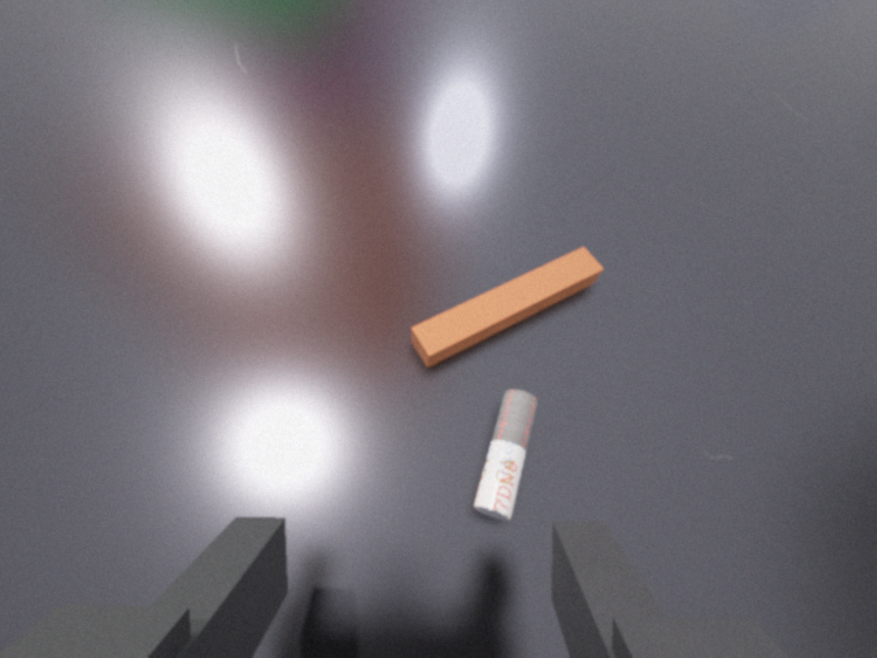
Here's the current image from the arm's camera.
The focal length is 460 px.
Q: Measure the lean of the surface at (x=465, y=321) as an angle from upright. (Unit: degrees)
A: 90
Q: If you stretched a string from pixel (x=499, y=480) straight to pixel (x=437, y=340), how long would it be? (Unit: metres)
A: 0.06
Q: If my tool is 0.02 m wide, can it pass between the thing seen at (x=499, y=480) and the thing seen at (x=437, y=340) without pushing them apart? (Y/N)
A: Y
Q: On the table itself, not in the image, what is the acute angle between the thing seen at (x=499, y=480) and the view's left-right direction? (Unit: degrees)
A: 72
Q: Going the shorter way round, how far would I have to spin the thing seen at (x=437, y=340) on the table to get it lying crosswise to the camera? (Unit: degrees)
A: 31
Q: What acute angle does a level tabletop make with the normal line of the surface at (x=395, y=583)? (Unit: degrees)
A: 90
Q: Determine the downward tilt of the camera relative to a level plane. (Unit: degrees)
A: 60
